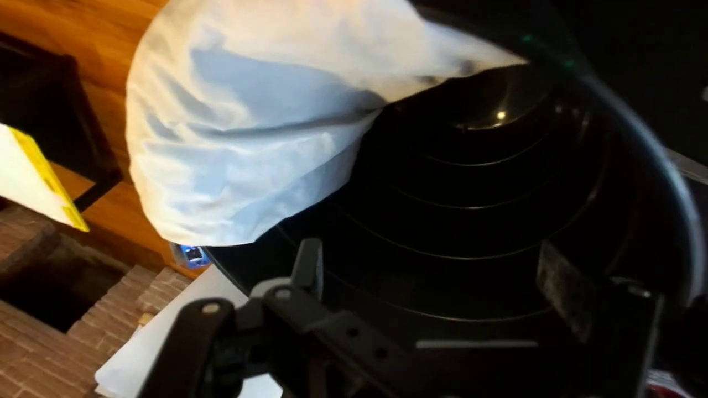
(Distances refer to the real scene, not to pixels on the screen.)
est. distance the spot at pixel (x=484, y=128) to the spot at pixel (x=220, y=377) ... 0.400 m.
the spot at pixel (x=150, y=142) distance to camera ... 0.212 m.
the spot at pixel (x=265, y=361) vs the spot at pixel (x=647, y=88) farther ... The spot at pixel (x=647, y=88).
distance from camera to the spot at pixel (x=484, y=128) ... 0.441 m.
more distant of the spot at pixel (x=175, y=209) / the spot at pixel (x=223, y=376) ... The spot at pixel (x=175, y=209).
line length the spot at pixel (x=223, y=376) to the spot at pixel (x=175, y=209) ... 0.157 m.
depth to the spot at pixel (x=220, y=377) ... 0.104 m.
